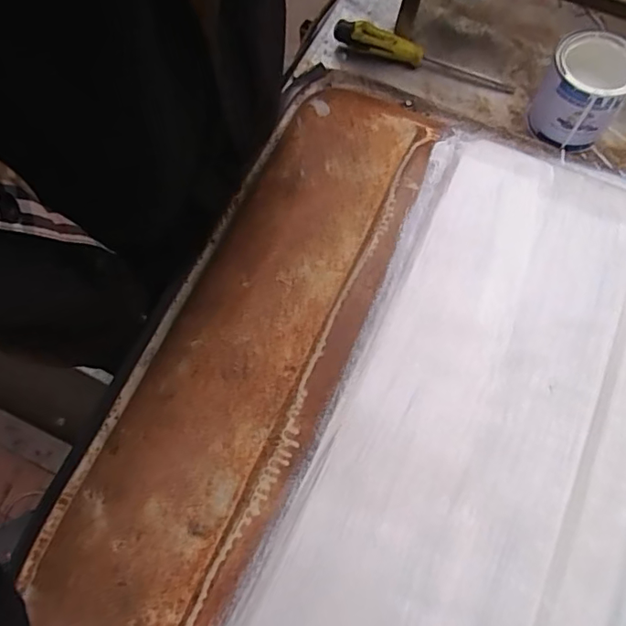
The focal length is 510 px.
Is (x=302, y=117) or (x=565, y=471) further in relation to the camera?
(x=302, y=117)

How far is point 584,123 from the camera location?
0.540 m

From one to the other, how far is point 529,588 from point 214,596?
0.241 metres

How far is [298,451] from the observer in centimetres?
42.1

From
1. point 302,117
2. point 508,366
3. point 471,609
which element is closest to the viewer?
point 471,609

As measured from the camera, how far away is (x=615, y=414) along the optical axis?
1.398 feet

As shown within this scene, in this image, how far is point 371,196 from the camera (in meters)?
0.503

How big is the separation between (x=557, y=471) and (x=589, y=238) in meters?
0.221

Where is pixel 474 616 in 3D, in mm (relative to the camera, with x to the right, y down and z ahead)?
(122, 227, 384)

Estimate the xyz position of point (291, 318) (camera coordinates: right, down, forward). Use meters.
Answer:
(-0.018, 0.005, 0.465)

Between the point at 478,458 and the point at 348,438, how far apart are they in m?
0.110

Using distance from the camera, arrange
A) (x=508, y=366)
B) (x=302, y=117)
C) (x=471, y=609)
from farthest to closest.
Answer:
(x=302, y=117)
(x=508, y=366)
(x=471, y=609)

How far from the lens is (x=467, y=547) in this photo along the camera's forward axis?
0.401 meters

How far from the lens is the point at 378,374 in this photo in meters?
0.442

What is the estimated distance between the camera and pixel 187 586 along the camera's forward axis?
405 mm

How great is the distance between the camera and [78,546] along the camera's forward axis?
0.426 metres

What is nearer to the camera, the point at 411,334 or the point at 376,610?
the point at 376,610

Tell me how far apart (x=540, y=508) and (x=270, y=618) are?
0.229m

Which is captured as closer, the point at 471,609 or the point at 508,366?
the point at 471,609

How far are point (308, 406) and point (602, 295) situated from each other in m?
0.284

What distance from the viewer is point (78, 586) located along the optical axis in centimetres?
41.6

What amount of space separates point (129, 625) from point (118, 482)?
0.108 meters

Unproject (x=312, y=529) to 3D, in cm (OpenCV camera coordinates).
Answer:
(0.0, 17.1, 40.6)
